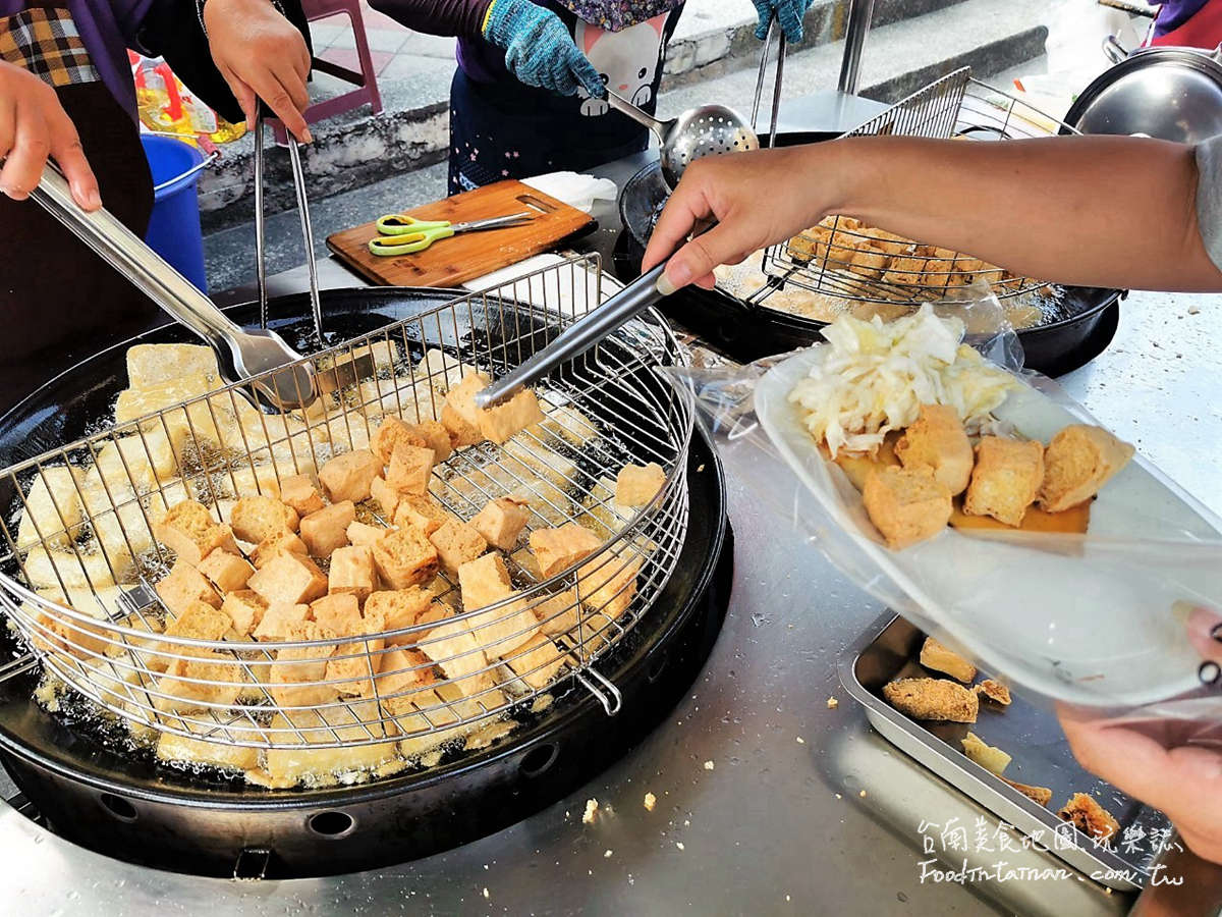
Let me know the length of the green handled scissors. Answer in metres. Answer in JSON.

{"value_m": 0.19}

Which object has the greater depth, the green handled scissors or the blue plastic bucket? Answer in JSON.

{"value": "blue plastic bucket"}

